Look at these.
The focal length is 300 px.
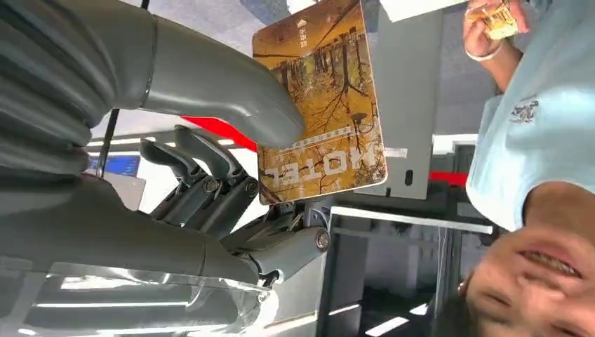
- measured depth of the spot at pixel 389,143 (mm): 898
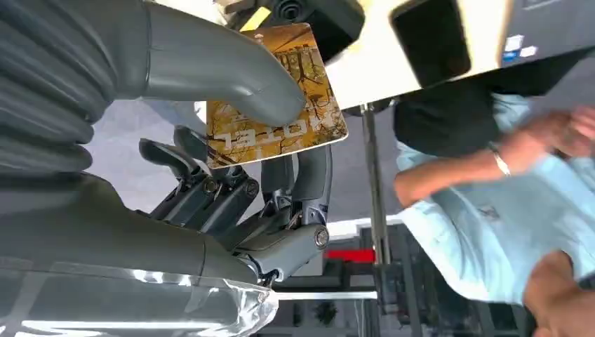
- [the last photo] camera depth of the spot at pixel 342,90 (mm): 545
